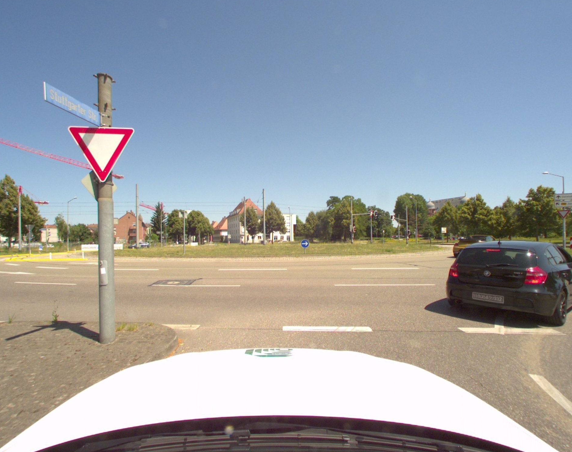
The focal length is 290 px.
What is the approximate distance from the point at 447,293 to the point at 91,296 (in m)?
8.61

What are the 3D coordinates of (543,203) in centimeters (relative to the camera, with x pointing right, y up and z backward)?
(3840, 315, -4730)

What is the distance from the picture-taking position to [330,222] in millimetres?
77934

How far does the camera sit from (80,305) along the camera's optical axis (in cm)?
653

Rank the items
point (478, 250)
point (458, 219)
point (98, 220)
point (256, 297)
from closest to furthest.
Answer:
point (478, 250) → point (256, 297) → point (98, 220) → point (458, 219)

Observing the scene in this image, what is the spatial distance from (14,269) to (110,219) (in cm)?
2115

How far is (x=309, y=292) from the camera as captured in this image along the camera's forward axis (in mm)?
7912

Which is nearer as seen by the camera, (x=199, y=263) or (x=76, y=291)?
(x=76, y=291)

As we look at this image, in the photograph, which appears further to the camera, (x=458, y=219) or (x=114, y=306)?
(x=458, y=219)

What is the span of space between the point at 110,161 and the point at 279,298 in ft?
15.6

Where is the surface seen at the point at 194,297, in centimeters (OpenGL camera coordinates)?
(-235, -180, -721)

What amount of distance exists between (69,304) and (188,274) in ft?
17.3

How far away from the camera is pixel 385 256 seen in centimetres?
1948

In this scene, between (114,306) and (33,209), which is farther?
(33,209)

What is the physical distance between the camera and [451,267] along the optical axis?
588cm

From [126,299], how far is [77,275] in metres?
6.83

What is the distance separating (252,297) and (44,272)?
12039mm

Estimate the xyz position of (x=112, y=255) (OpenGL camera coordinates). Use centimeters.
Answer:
(-1403, -239, -2267)

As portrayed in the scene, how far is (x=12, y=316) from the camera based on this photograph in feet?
15.5

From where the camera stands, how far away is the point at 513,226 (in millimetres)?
58940

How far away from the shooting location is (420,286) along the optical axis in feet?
28.8

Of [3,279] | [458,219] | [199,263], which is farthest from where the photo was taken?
[458,219]

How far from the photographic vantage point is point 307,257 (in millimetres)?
18904
